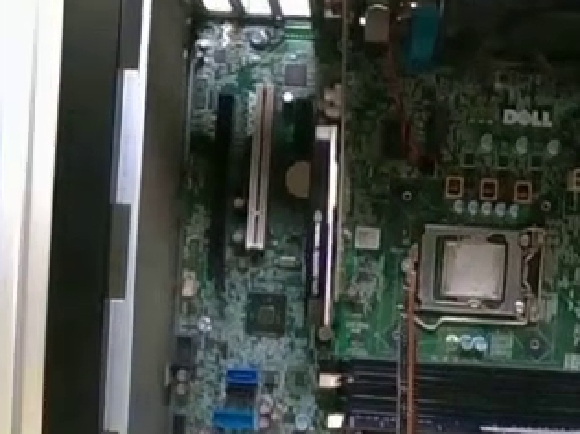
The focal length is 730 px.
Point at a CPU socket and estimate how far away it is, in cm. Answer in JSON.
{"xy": [474, 267], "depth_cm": 39.0}
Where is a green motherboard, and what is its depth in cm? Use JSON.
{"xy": [501, 153], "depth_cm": 39.2}
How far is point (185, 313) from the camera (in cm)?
39.5
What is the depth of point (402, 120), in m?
0.39
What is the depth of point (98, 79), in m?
0.24
